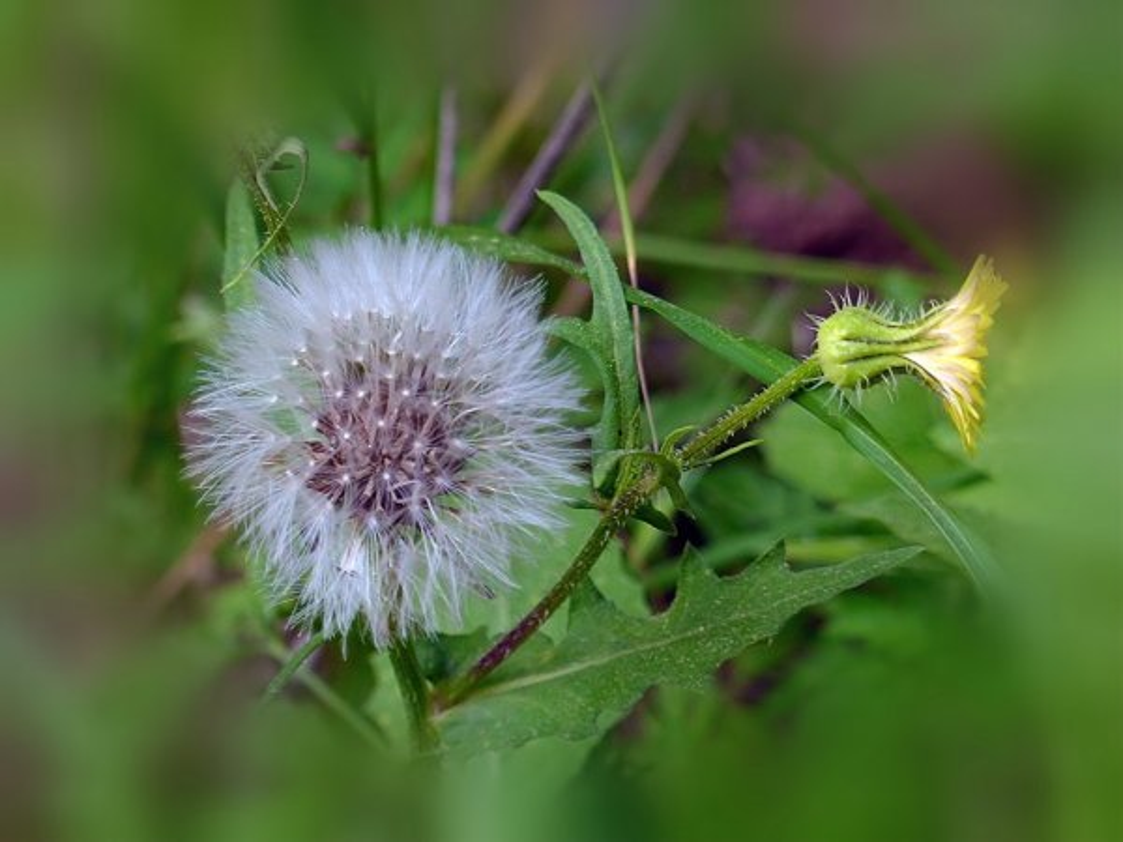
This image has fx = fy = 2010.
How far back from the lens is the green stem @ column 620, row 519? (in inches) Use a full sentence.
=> In camera coordinates, the green stem @ column 620, row 519 has a depth of 6.6 inches.
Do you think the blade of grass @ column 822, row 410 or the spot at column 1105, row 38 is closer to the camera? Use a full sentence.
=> Between the blade of grass @ column 822, row 410 and the spot at column 1105, row 38, the lens is nearest to the blade of grass @ column 822, row 410.
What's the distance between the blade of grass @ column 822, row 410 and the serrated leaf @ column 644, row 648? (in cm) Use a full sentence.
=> As the crow flies, the blade of grass @ column 822, row 410 to the serrated leaf @ column 644, row 648 is 2.6 centimeters.
